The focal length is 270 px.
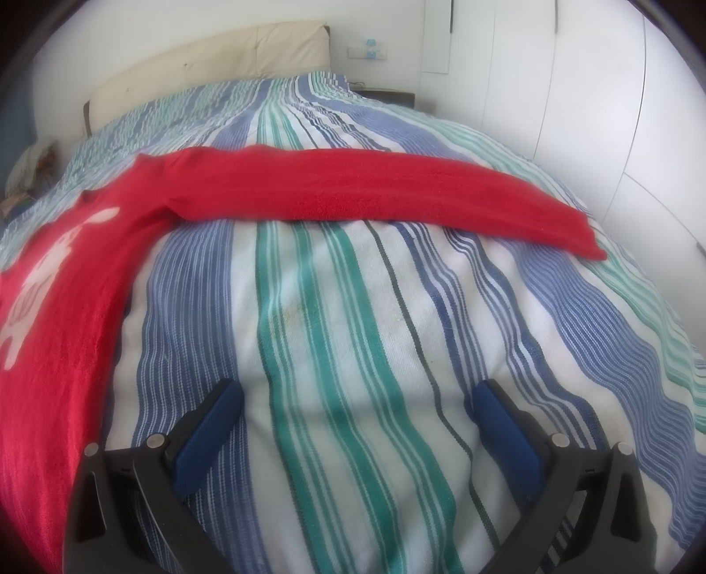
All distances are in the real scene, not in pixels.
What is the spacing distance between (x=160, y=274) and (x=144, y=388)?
7.1cm

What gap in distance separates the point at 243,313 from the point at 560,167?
1.061 metres

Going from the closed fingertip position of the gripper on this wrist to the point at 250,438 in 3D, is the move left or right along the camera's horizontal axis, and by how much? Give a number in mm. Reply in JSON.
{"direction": "left", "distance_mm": 36}

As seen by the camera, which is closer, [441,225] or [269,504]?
[269,504]

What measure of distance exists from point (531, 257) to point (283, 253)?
0.463 ft

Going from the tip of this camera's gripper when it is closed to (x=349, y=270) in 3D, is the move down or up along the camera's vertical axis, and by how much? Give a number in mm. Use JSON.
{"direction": "up", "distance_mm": 52}

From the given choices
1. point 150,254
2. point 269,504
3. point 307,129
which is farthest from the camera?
point 307,129

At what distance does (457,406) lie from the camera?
0.085 m

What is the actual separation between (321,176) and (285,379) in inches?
5.78

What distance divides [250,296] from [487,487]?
119 millimetres

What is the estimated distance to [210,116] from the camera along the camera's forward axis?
0.751m

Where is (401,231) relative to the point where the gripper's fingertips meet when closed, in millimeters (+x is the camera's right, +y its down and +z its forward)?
(23, -76, 16)

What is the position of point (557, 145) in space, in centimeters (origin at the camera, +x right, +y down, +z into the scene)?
(69.8, -54.8, 63.3)

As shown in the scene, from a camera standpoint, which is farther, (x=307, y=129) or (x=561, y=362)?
(x=307, y=129)

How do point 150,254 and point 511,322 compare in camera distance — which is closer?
point 511,322

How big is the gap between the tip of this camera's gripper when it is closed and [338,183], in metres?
0.125

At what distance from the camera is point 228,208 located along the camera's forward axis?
0.521ft

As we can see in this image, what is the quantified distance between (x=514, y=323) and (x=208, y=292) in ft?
0.468

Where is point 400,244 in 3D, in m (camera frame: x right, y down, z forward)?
(0.023, -0.031, 0.138)

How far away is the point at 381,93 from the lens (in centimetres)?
113.3

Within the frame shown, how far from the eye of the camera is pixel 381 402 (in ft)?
0.278

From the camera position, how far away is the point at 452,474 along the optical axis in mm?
68

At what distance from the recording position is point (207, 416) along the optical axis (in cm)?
6.7

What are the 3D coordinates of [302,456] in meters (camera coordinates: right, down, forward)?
(-0.017, 0.047, 0.072)

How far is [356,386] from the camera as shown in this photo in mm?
89

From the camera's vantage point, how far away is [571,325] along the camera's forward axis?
104 mm

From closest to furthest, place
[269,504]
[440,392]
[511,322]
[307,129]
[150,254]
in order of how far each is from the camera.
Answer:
[269,504] < [440,392] < [511,322] < [150,254] < [307,129]
